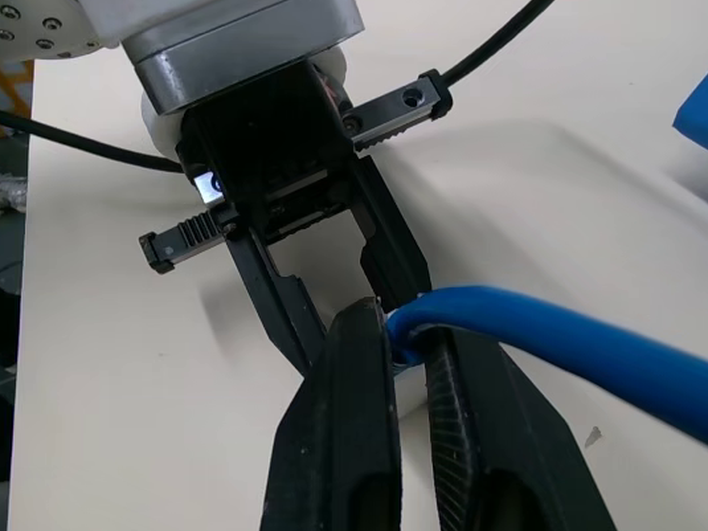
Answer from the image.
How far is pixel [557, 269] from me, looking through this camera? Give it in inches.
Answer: 6.8in
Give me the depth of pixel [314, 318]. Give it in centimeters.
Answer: 13.3cm
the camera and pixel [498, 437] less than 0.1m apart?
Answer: Yes
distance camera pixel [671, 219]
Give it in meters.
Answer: 0.176m
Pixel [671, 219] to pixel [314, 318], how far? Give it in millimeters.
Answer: 129mm
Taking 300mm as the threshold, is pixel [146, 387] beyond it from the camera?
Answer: No
